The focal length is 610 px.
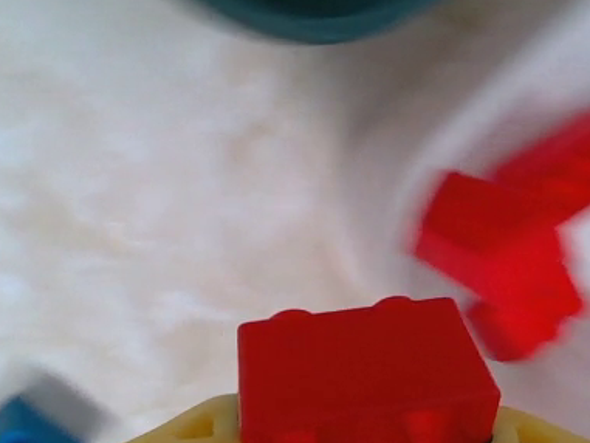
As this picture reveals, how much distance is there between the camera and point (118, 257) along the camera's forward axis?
19.9 cm

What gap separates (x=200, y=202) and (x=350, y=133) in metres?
0.058

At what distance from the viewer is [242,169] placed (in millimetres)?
206

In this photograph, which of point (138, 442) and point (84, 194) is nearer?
point (138, 442)

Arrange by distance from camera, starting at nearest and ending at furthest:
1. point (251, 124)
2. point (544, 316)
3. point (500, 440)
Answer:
point (500, 440), point (251, 124), point (544, 316)

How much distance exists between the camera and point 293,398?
8.0 centimetres

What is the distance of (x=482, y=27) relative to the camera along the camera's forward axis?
224mm

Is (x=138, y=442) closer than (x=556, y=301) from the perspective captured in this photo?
Yes

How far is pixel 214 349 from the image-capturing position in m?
0.220

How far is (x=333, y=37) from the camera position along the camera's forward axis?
0.446 feet

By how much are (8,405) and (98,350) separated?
0.096ft

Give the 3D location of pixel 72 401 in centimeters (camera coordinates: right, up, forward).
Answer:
(-7.2, -5.9, 20.6)

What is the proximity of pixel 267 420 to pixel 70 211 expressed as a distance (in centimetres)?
13.3

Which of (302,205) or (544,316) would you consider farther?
(544,316)

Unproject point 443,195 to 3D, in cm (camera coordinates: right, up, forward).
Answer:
(5.0, 0.9, 20.0)

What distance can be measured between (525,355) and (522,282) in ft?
0.281

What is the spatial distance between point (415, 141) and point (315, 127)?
5.3cm

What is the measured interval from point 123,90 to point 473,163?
13.2cm

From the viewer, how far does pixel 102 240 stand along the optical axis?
196 millimetres

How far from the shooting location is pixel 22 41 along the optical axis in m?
0.174

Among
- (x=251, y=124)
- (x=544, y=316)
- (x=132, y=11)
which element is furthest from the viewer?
(x=544, y=316)

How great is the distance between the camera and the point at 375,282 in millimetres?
233

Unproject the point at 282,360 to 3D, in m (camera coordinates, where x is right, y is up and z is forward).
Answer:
(-0.002, -0.019, 0.085)
